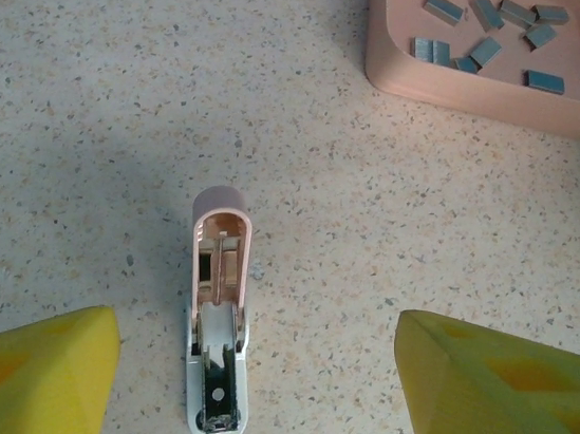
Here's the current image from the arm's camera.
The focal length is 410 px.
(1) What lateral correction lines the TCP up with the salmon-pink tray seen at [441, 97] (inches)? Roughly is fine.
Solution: About 4 inches to the right, I think.
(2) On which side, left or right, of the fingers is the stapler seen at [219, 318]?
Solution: My answer: left.
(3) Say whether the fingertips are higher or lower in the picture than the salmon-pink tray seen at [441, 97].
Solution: In the picture, the fingertips appear lower than the salmon-pink tray seen at [441, 97].
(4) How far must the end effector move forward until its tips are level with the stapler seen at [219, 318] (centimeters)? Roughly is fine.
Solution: 7 centimeters.
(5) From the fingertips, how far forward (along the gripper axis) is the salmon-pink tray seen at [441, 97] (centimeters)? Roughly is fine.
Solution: It's 18 centimeters.
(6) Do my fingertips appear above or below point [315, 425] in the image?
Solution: In the image, the fingertips are above point [315, 425].
